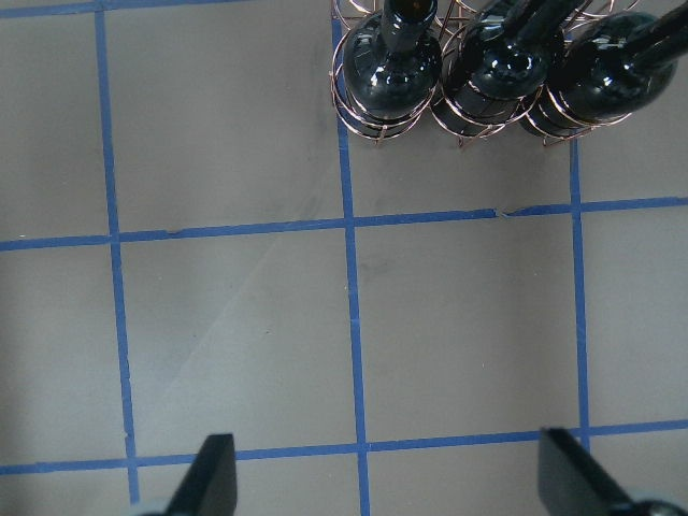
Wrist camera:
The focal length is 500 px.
Input: Report the distance the bottle at column 502, row 59 lies ahead of the fingertips along the gripper's heading. (in cm) Use a full sentence.
Output: The approach-axis offset between the TCP and the bottle at column 502, row 59 is 19.3 cm.
Input: How far across, left or right, is the bottle at column 502, row 59 from the jaws (cm)? Use a full sentence.
Output: Taken left-right from the claw, the bottle at column 502, row 59 is located 9.3 cm to the right.
